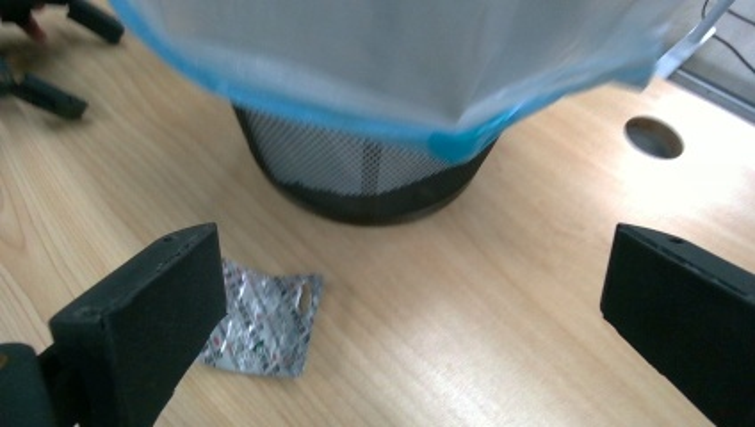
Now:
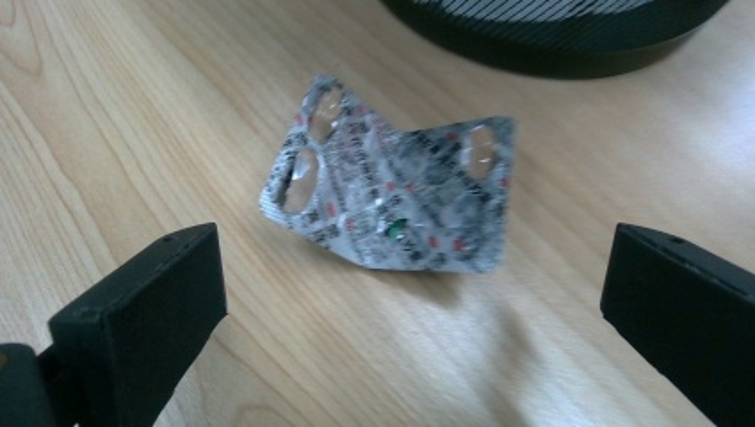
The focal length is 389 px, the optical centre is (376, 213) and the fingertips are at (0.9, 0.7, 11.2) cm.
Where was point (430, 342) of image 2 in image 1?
[278, 415]
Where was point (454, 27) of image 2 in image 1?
[304, 197]
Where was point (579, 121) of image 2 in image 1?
[385, 256]
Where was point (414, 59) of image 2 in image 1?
[282, 218]
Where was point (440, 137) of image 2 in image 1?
[287, 285]
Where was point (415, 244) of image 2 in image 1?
[266, 358]
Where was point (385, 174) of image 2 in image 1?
[256, 308]
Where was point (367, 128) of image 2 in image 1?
[243, 282]
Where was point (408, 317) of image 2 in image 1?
[266, 401]
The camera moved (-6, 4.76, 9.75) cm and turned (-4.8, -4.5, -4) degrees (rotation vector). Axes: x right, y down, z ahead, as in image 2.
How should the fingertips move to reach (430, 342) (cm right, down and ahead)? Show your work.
Same point in image 1: (278, 415)
Lens distortion: small
With the camera's turn undone = (278, 415) rotated by (4.8, 4.5, 4) degrees = (301, 366)
Shift in x = 301 - 430 = -129 px
Pixels from centre = 301 - 376 = -75 px
Depth = (focal length * move right - pixels from centre * move ahead) / shift = (389 * (-6) - (-75) * 9.75) / (-129) = (-2334 - (-731.25)) / (-129) = -1602.75 / (-129) = 12.4 cm
Right of the camera = (x - centre x) * depth / focal length = (430 - 376) * 12.4 / 389 = 1.7 cm
Down from the camera = (y - centre y) * depth / focal length = (342 - 213) * 12.4 / 389 = 4.1 cm
From the fingertips = (right, down, depth) - fingertips = (1.7, 4.1, 12.4) - (0.9, 0.7, 11.2) = (0.8, 3.4, 1.2) cm
Between the fingers? no
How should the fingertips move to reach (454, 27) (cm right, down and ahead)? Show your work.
Same point in image 1: (304, 197)
Lens distortion: small
With the camera's turn undone = (304, 197) rotated by (4.8, 4.5, 4) degrees = (337, 161)
Shift in y = 161 - 27 = 134 px
Pixels from centre = 161 - 213 = -52 px
Depth = (focal length * move down - pixels from centre * move ahead) / shift = (389 * 4.76 - (-52) * 9.75) / 134 = (1851.64 - (-507)) / 134 = 2358.64 / 134 = 17.6 cm
Right of the camera = (x - centre x) * depth / focal length = (454 - 376) * 17.6 / 389 = 3.5 cm
Down from the camera = (y - centre y) * depth / focal length = (27 - 213) * 17.6 / 389 = -8.4 cm
From the fingertips = (right, down, depth) - fingertips = (3.5, -8.4, 17.6) - (0.9, 0.7, 11.2) = (2.6, -9.1, 6.4) cm
Between the fingers? no
